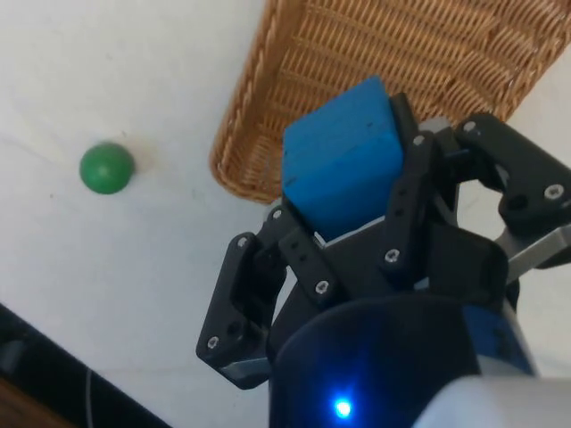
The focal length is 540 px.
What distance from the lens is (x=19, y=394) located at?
0.833 metres

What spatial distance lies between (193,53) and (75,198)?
0.201 m

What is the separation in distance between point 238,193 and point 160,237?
0.547 ft

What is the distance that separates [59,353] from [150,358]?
11.8 cm

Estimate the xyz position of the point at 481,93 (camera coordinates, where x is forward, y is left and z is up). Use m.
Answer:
(0.404, -0.143, 0.096)

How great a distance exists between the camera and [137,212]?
0.542 metres

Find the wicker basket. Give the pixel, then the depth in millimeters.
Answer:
[419,62], 413 millimeters

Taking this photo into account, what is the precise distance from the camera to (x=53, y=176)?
1.690ft

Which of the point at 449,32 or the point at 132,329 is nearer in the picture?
the point at 449,32

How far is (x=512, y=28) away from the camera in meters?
0.381

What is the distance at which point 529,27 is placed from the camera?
369 millimetres

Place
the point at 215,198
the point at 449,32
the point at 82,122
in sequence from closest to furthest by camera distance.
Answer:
the point at 449,32 < the point at 82,122 < the point at 215,198

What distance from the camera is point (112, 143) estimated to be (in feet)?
1.598

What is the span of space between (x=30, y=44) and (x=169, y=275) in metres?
0.273

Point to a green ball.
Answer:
[107,167]

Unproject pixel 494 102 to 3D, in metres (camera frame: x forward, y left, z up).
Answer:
(0.394, -0.149, 0.088)

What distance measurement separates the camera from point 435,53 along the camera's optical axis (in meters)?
0.409

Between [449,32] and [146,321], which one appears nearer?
[449,32]

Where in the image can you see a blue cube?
(343, 160)

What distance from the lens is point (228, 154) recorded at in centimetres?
40.8
